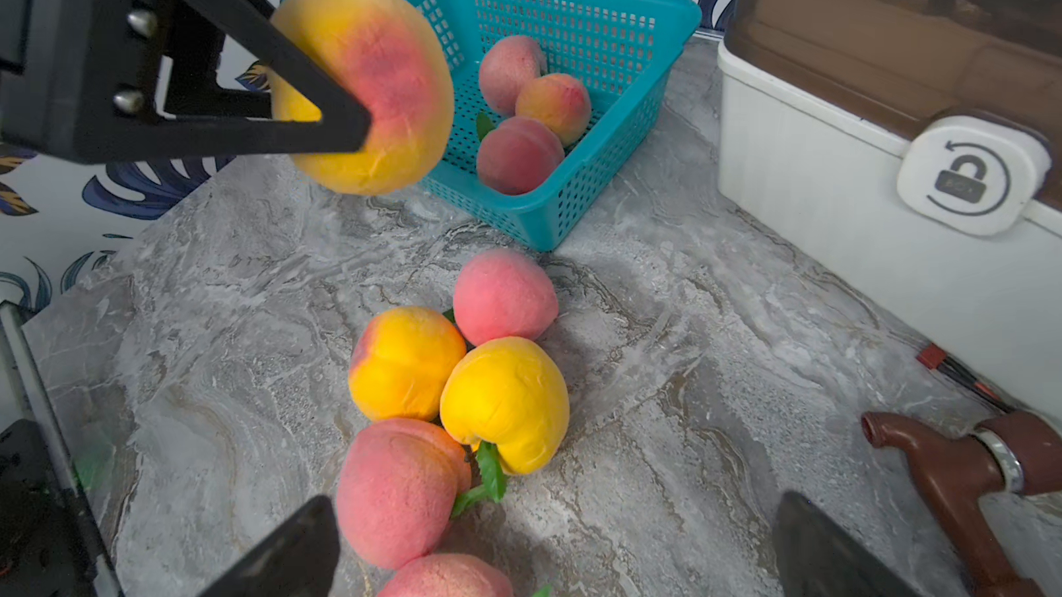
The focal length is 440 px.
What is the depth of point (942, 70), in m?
0.20
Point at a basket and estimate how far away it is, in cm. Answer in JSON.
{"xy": [612, 35], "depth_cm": 45.1}
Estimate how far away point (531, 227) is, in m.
0.36
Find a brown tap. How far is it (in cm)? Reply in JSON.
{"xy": [1017, 453], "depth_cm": 23.0}
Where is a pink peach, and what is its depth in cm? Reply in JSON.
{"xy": [515, 63], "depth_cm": 45.7}
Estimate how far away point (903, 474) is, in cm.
26.3
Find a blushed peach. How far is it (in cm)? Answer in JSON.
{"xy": [352, 24], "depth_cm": 15.7}
